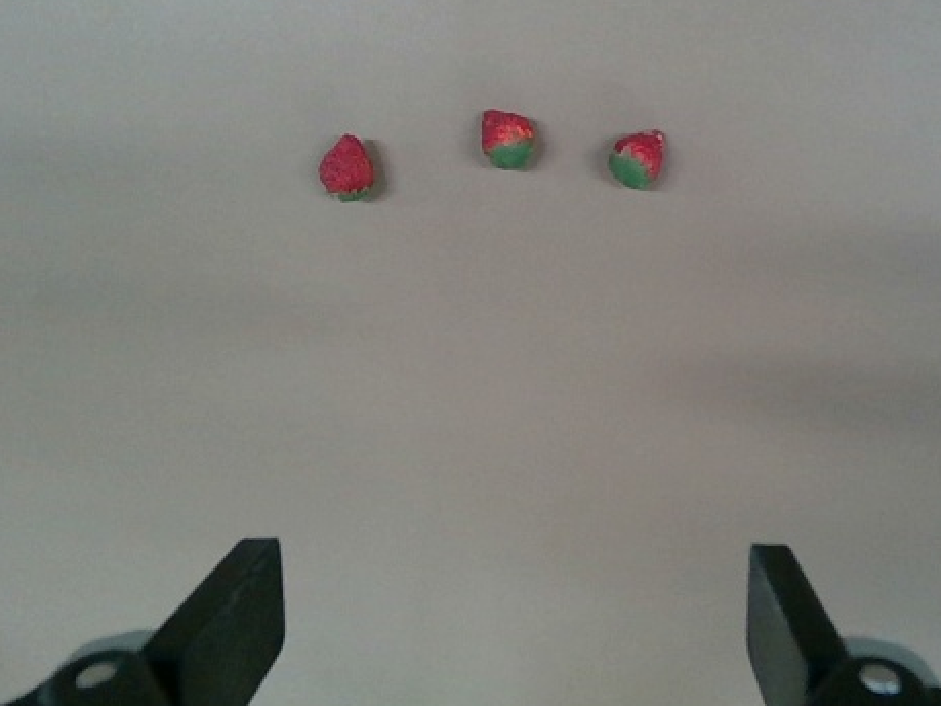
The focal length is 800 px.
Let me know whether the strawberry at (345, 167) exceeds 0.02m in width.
Yes

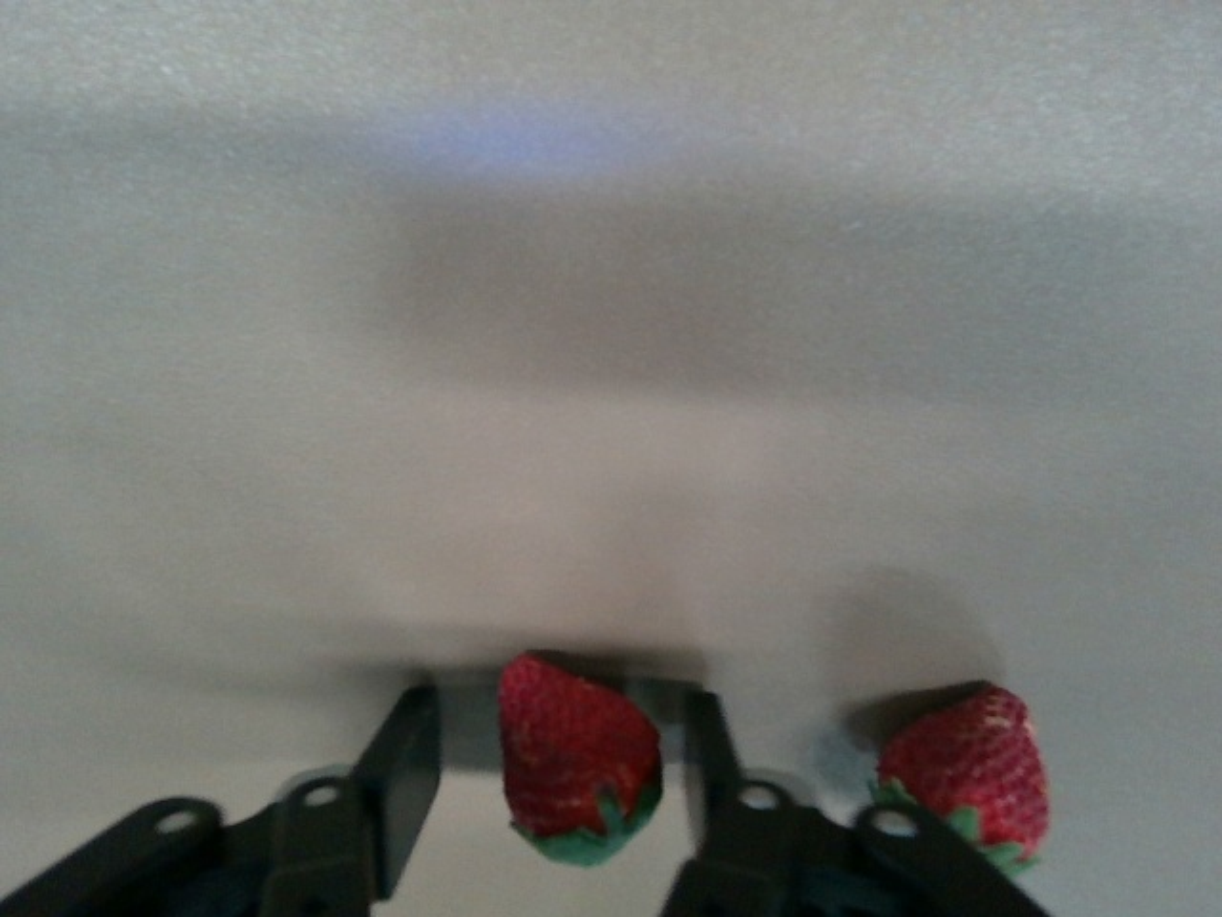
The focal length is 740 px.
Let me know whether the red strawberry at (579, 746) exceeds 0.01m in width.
Yes

